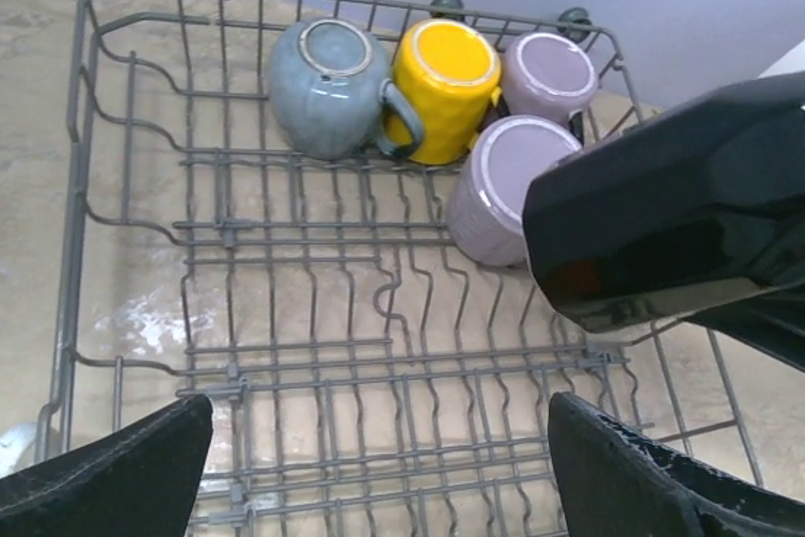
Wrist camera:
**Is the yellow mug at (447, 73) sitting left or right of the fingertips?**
That's right.

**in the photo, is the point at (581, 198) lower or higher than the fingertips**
In the photo, the point at (581, 198) appears higher than the fingertips.

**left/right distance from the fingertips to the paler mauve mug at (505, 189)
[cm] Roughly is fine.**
For the paler mauve mug at (505, 189): 8 cm to the right.

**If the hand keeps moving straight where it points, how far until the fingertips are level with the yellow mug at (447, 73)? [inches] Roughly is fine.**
Approximately 13 in.

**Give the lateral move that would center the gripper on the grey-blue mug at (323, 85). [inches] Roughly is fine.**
Around 2 in to the left.

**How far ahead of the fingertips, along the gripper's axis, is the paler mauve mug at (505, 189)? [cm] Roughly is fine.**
Something like 26 cm.

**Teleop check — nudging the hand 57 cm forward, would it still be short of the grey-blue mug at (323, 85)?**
nope

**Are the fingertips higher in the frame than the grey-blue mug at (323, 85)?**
Nope.

